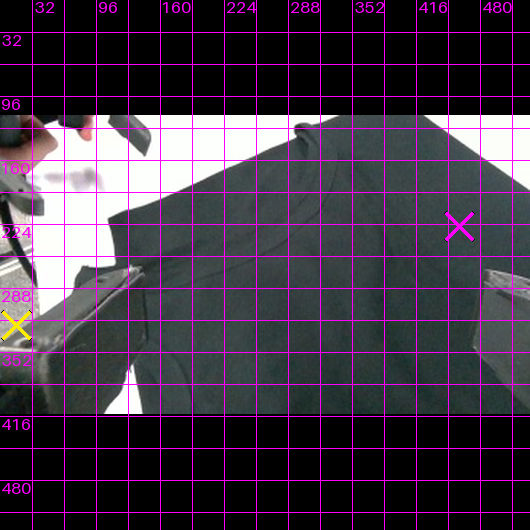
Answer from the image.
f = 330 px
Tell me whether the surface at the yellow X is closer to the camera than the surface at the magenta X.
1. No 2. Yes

1.

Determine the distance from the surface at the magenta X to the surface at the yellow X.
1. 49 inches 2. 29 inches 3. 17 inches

1.

